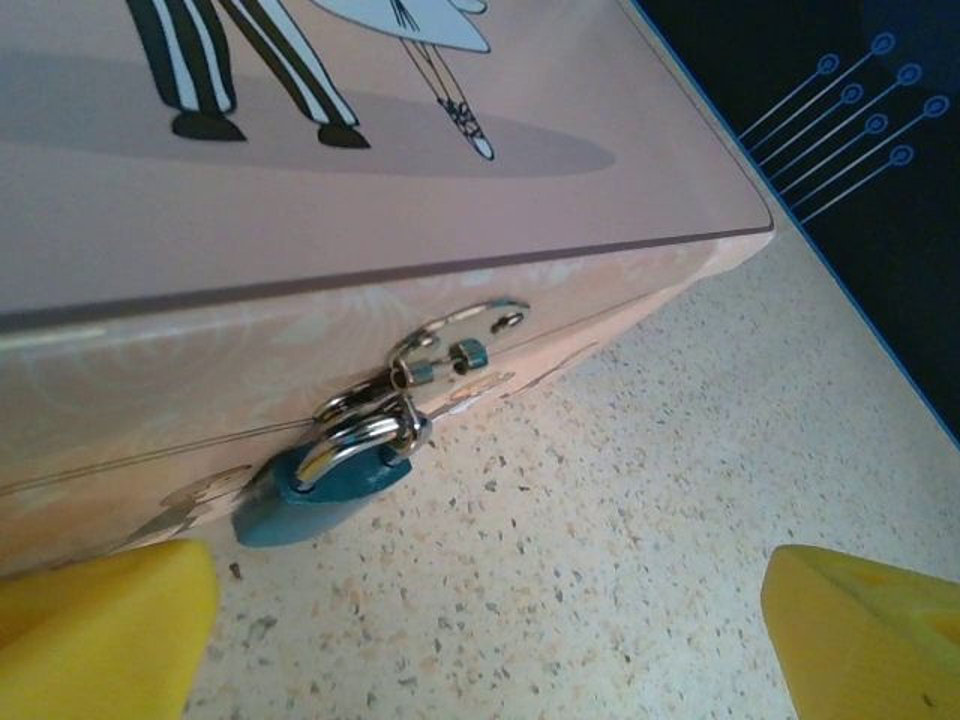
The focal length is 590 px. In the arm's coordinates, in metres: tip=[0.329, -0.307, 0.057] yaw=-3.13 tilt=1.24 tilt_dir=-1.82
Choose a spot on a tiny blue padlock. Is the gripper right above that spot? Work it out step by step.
Tiny blue padlock: pixel (285, 516)
Spot straight below the gripper: (358, 633)
Error right in the image ≈ -0.027 m
Error up in the image ≈ 0.011 m
Image right, in the arm's axes = (cos(yaw), sin(yaw)) = (cos(-3.13), sin(-3.13)) = (-1.000, -0.012)
Image up, in the arm's axes = (-sin(yaw), cos(yaw)) = (0.012, -1.000)
Move = error right × image right + error up × image up = -0.027 × (-1.000, -0.012) + 0.011 × (0.012, -1.000) = (0.027, -0.011) m
Goal = tip + move = (0.329, -0.307) + (0.027, -0.011) = (0.356, -0.318) m
Length of the move = √(0.027² + (-0.011)²) = 0.029 m
Lined up (within 0.02 m)? 0.029 ≥ 0.02, so no
